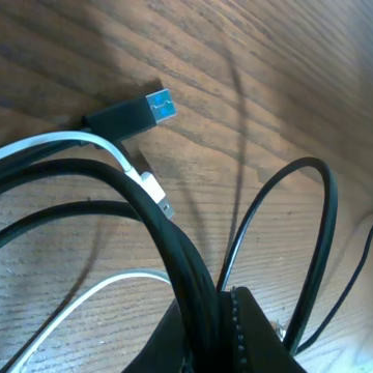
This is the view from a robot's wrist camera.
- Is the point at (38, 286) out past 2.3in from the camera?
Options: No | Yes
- Yes
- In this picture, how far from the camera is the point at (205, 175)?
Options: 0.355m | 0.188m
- 0.188m
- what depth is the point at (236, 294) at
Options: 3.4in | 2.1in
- 3.4in
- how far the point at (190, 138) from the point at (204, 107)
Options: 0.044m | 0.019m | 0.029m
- 0.019m
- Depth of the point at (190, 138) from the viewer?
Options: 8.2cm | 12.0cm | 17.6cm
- 17.6cm
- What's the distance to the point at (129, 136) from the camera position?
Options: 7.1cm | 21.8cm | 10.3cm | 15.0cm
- 15.0cm
